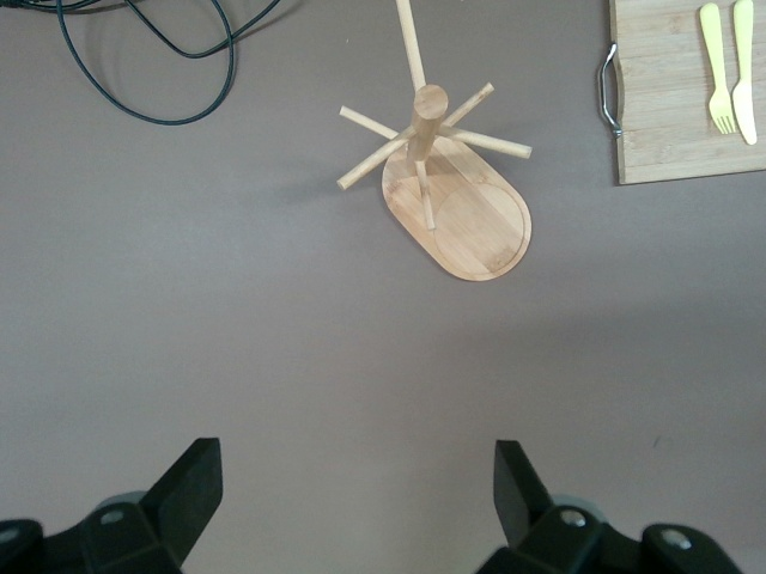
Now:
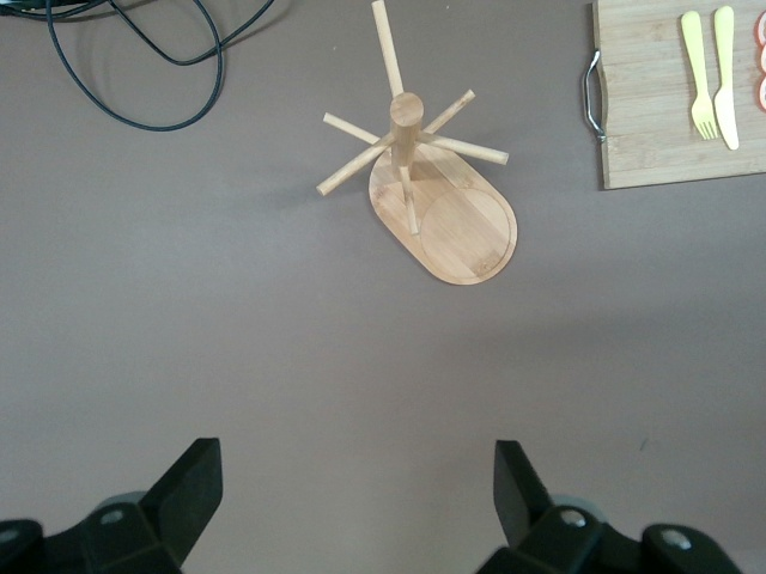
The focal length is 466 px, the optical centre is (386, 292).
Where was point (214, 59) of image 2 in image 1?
[226, 52]
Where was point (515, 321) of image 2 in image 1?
[528, 317]
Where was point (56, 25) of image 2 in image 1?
[66, 17]
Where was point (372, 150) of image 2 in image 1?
[393, 143]
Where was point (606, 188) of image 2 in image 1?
[621, 183]
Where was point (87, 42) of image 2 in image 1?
[97, 35]
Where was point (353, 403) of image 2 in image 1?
[365, 400]
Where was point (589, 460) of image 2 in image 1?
[602, 458]
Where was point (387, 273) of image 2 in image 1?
[399, 269]
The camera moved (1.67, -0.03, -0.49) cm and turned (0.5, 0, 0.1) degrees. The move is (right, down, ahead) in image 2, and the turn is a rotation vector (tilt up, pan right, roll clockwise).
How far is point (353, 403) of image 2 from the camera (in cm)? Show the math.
Match in image 1: (365, 400)
Lens distortion: small
Corrected for the turn = (365, 400) rotated by (-0.5, 0, -0.1) degrees = (365, 404)
Parallax in x = 365 − 353 = 12 px
Pixels from centre = 365 − 386 = -21 px
Depth = (focal length × move right − pixels from centre × move ahead) / parallax = (466 × 1.67 − (-21) × (-0.49)) / 12 = (778.22 − 10.29) / 12 = 767.93 / 12 = 64.0 cm
